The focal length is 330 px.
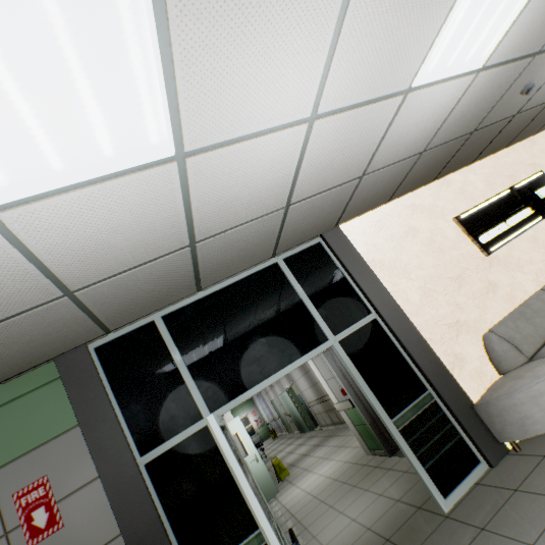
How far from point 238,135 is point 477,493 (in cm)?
393

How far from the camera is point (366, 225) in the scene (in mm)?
4588

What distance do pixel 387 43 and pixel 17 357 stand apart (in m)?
3.76

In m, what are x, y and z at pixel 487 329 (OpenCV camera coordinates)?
(2.82, 0.75, 4.09)

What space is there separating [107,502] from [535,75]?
21.1ft

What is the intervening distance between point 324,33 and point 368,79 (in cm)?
65

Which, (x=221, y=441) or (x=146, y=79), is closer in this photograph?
(x=146, y=79)

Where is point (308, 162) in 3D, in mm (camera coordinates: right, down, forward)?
(314, -933, 2804)

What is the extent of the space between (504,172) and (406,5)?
4.88 m

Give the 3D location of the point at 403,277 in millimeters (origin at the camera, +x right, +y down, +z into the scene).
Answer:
(1771, 75, 4272)

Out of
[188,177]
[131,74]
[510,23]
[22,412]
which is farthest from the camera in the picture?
[22,412]

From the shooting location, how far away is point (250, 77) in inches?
72.1

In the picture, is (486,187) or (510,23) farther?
(486,187)

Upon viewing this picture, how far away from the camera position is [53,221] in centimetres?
193

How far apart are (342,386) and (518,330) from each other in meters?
3.04

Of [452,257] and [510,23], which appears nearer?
[510,23]

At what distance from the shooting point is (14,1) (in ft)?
3.74

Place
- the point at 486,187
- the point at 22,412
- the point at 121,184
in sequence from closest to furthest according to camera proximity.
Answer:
the point at 121,184
the point at 22,412
the point at 486,187

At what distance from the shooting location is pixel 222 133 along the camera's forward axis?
205 centimetres

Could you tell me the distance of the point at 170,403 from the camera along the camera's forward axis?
129 inches

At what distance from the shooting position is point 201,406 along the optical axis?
327 cm

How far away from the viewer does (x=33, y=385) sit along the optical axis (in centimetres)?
317

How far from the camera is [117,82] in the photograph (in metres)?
1.50
